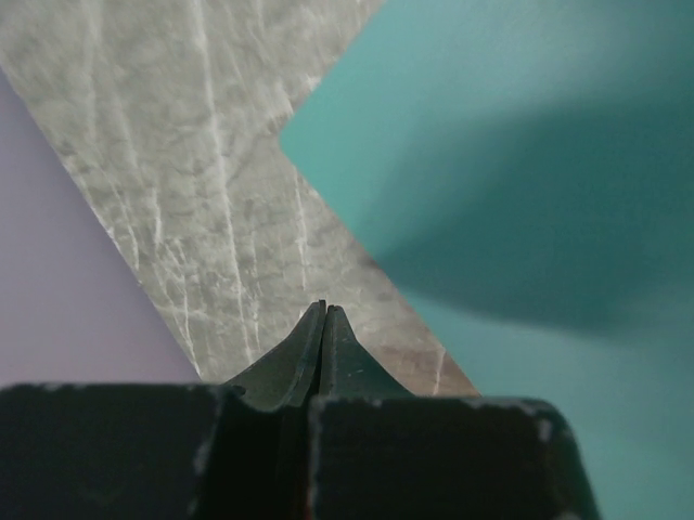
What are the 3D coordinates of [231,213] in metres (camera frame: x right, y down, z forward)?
(-0.050, -0.021, 0.185)

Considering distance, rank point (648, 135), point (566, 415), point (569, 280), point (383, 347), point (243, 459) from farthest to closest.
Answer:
1. point (383, 347)
2. point (566, 415)
3. point (569, 280)
4. point (648, 135)
5. point (243, 459)

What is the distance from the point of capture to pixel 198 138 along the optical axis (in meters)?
0.169

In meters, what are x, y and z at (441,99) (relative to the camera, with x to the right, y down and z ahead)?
(0.027, -0.047, 0.121)

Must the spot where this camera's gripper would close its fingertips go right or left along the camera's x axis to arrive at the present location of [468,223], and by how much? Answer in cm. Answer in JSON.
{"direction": "right", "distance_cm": 4.6}

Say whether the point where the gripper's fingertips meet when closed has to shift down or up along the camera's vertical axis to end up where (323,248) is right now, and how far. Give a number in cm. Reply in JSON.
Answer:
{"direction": "up", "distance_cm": 2.3}

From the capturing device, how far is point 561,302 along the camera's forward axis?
0.458 ft

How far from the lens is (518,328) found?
0.500 feet

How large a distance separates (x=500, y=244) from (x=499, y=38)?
6.1 cm

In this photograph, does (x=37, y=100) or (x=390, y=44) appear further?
(x=37, y=100)

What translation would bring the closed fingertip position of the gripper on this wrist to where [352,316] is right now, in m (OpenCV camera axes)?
(0.009, 0.006, 0.038)

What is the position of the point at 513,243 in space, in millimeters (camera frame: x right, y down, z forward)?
(54, -6, 135)

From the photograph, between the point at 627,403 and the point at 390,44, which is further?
the point at 627,403

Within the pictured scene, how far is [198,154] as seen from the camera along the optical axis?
0.174 metres

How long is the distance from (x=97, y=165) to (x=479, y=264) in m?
0.186

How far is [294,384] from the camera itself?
7.9 centimetres

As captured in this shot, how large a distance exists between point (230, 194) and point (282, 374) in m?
0.113

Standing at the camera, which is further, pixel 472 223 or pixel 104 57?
pixel 104 57

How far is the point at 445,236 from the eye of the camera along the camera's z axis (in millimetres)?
145

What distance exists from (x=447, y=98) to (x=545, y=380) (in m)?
0.110

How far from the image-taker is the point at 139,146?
0.187m

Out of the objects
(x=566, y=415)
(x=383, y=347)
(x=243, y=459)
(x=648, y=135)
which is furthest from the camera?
(x=383, y=347)

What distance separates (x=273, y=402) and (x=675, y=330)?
5.00 inches

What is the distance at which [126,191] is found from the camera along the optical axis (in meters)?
0.209

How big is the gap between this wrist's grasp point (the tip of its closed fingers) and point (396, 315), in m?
0.038

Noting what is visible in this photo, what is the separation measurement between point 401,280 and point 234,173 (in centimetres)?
7.9

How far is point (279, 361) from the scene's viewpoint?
0.301 ft
